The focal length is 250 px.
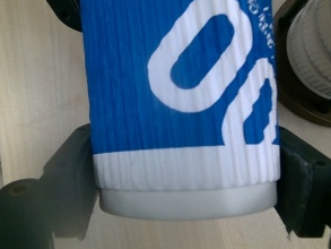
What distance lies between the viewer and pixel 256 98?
0.215ft

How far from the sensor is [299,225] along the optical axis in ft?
0.234

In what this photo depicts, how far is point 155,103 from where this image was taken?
6.3 cm

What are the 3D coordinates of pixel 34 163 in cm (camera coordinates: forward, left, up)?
(18.2, 10.0, -3.0)

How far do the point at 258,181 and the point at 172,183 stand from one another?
23 mm

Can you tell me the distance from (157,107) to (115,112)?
0.012 metres

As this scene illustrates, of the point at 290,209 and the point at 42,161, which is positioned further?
the point at 42,161

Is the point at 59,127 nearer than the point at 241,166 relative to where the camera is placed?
No

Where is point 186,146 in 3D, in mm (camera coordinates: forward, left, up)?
(63, -5, -6)

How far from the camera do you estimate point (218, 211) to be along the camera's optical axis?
6.3 centimetres

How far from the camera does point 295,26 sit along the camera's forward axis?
16.0cm

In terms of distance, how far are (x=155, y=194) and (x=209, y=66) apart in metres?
0.035

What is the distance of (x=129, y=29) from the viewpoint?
63 millimetres

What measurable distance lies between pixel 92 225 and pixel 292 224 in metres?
0.142

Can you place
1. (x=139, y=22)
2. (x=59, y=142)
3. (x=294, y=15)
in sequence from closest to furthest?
(x=139, y=22) < (x=294, y=15) < (x=59, y=142)

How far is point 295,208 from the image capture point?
0.239ft

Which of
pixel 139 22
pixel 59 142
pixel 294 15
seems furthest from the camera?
pixel 59 142

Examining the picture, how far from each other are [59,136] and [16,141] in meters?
0.035

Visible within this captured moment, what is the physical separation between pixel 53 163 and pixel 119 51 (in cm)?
3.8

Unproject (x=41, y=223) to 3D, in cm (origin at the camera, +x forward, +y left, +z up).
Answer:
(5.5, 2.9, -2.3)

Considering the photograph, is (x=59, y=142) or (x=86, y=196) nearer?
(x=86, y=196)

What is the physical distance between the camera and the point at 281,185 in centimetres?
8.0

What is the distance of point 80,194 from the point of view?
7.0 cm
